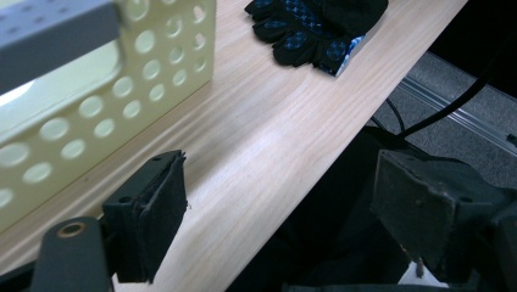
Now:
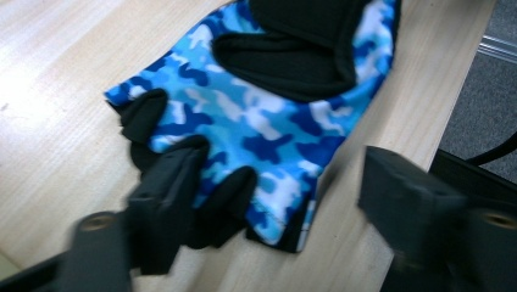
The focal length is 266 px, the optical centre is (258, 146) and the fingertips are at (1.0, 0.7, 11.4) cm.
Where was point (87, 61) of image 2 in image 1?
out of view
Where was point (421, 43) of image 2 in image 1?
[402, 15]
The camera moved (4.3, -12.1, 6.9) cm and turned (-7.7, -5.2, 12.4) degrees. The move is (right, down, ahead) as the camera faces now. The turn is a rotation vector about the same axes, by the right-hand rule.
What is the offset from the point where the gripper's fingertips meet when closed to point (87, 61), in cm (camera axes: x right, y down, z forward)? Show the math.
Same point in image 1: out of view, so can't triangulate
Depth: about 14.3 cm
Right of the camera = (x - centre x) * depth / focal length = (87 - 258) * 14.3 / 266 = -9.2 cm
Down from the camera = (y - centre y) * depth / focal length = (61 - 146) * 14.3 / 266 = -4.6 cm
Offset = (right, down, depth) - fingertips = (-9.2, -4.6, 14.3) - (1.0, 0.7, 11.4) = (-10.2, -5.3, 2.9) cm
Between the fingers? no
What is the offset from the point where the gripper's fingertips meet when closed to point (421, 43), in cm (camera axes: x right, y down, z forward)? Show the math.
Same point in image 1: (402, 15)
Lens distortion: small
Without the rotation = (402, 15) rotated by (7.7, 5.2, -12.4) degrees = (409, -78)
Disparity in y = -78 - 43 = -121 px
Pixels from centre = -78 - 146 = -224 px
Depth = (focal length * move down - pixels from centre * move ahead) / disparity = (266 * (-12.1) - (-224) * 6.9) / (-121) = (-3218.6 - (-1545.6)) / (-121) = -1673 / (-121) = 13.8 cm
Right of the camera = (x - centre x) * depth / focal length = (421 - 258) * 13.8 / 266 = 8.5 cm
Down from the camera = (y - centre y) * depth / focal length = (43 - 146) * 13.8 / 266 = -5.3 cm
Offset = (right, down, depth) - fingertips = (8.5, -5.3, 13.8) - (1.0, 0.7, 11.4) = (7.5, -6.0, 2.4) cm
Between the fingers? no
